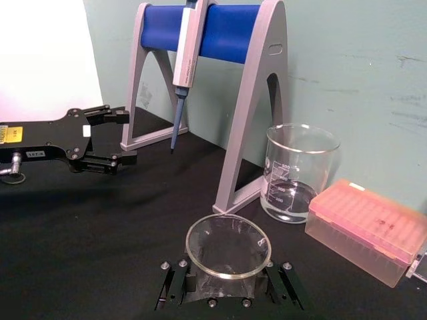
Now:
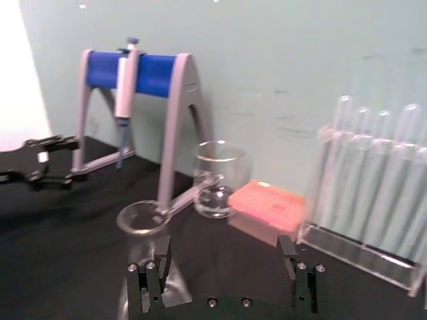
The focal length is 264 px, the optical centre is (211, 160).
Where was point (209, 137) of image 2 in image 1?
[286, 119]
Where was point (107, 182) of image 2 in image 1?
[158, 161]
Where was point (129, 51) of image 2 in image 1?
[196, 0]
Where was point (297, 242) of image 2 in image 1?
[407, 274]
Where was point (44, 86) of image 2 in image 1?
[98, 51]
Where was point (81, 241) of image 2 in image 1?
[125, 234]
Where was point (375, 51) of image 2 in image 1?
out of view
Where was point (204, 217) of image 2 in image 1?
[271, 217]
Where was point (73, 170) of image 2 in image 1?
[120, 145]
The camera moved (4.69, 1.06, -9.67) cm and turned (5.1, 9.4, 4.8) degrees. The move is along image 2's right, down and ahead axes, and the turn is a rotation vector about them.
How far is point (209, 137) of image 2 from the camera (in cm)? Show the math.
In image 1: (286, 119)
Lens distortion: small
Corrected for the turn = (286, 119) rotated by (-5.1, -9.4, -4.8) degrees = (238, 140)
Shift in x = 238 − 209 = 29 px
Pixels from centre = 238 − 211 = 27 px
Depth = (focal length × move right − pixels from centre × move ahead) ÷ shift = (264 × 4.69 − 27 × (-9.67)) ÷ 29 = (1238.16 − (-261.09)) ÷ 29 = 1499.25 ÷ 29 = 51.7 cm
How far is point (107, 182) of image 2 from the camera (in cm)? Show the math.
In image 1: (158, 161)
Lens distortion: small
Corrected for the turn = (158, 161) rotated by (-5.1, -9.4, -4.8) degrees = (112, 192)
Shift in y = 192 − 182 = 10 px
Pixels from centre = 192 − 160 = 32 px
Depth = (focal length × move down − pixels from centre × move ahead) ÷ shift = (264 × 1.06 − 32 × (-9.67)) ÷ 10 = (279.84 − (-309.44)) ÷ 10 = 589.28 ÷ 10 = 58.9 cm
